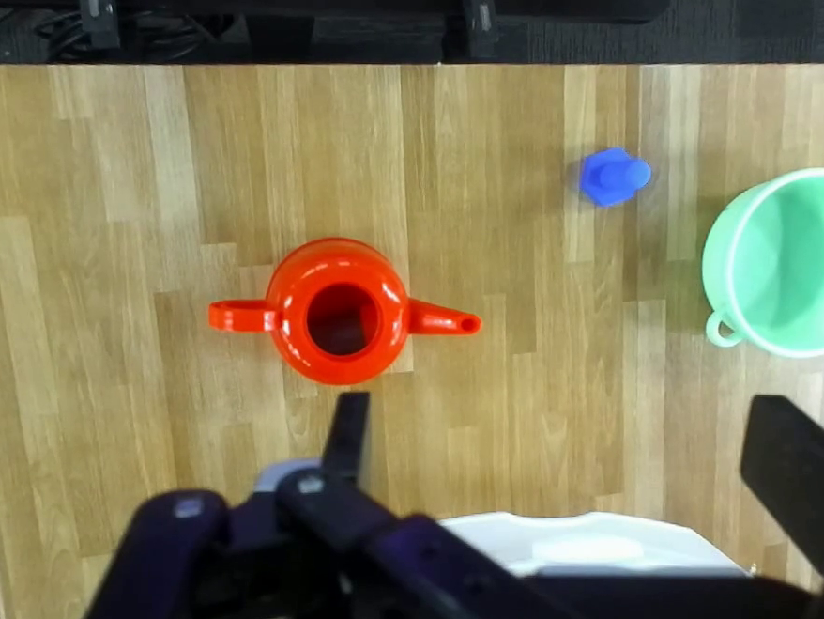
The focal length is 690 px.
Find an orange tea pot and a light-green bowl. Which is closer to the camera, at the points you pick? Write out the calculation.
Orange tea pot: pixel (293, 274), depth ≈ 48.3 cm
Light-green bowl: pixel (724, 251), depth ≈ 57.0 cm
Depths: 48.3 < 57.0
Closer: orange tea pot
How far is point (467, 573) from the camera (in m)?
0.086
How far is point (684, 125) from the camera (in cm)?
59.2
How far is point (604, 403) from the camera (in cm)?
62.6
